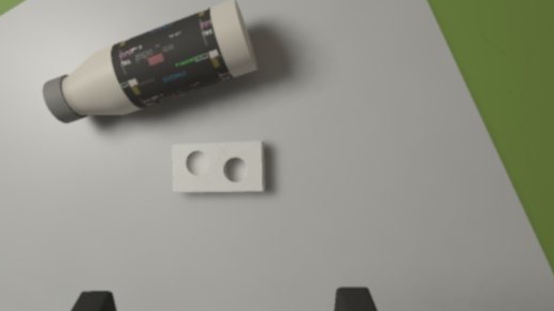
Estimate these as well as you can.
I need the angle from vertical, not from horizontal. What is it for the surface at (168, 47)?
About 89 degrees
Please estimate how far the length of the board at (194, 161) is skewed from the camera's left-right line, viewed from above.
About 1 degree
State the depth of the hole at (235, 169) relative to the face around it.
About 0.01 m
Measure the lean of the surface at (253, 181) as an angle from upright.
About 90 degrees
